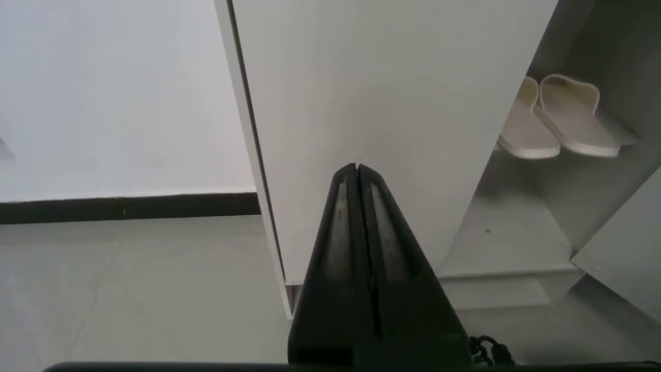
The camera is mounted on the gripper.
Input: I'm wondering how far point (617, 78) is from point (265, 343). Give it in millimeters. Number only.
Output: 775
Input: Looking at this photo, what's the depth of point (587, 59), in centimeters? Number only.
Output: 60.1
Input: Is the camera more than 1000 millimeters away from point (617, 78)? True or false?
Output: False
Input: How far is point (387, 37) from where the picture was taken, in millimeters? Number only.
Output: 296
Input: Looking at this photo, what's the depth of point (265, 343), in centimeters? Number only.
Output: 67.9
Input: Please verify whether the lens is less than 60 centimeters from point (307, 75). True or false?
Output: True
